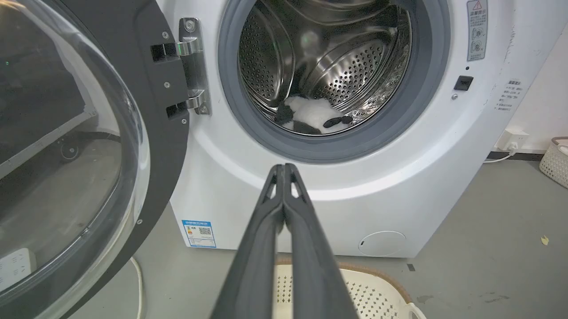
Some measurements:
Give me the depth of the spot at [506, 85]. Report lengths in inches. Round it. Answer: Around 13 inches
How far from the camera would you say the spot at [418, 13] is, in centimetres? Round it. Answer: Around 31 centimetres
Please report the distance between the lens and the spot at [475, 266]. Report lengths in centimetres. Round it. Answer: Around 62 centimetres
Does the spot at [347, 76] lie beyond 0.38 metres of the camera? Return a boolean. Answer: True
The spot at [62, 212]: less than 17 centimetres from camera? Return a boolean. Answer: False
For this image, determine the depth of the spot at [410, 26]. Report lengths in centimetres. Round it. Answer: Around 34 centimetres
